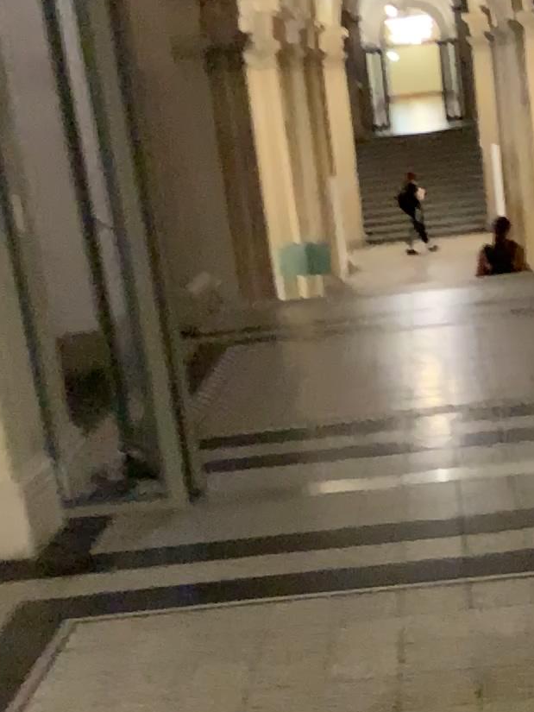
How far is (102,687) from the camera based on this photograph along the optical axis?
3.75 metres

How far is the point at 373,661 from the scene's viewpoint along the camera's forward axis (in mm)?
3685

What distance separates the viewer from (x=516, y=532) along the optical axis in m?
4.44

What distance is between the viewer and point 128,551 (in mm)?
4814

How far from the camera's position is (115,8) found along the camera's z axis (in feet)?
16.6
